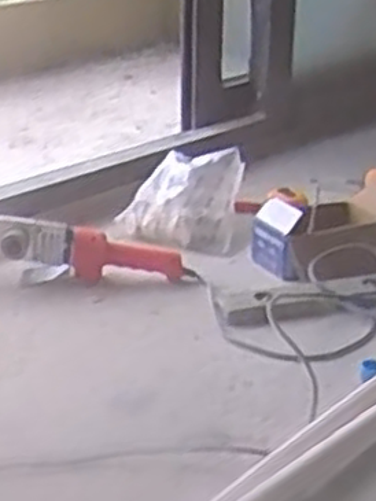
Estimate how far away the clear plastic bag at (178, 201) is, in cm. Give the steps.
Edges: (114, 218), (236, 218)
Real size ~ 19.8 cm
Apparent size = 236 - 114 = 122 px
Focal length ~ 930 px
Distance = focal length * real size / apparent size = 930 * 19.8 / 122 = 150.9 cm
